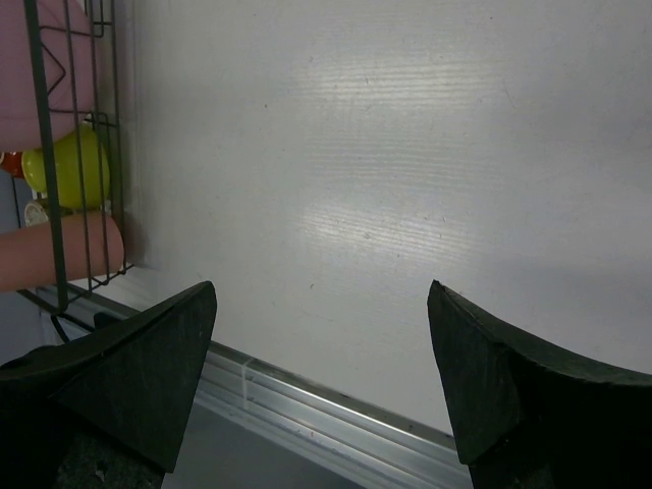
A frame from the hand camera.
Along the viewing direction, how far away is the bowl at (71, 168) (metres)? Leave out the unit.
0.457
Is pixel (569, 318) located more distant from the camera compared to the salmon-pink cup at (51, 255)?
no
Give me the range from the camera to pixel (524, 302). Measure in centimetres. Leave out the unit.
29.9
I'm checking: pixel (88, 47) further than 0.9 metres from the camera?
no
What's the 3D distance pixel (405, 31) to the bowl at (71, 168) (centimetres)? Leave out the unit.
39.7
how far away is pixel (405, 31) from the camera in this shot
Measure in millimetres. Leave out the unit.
302
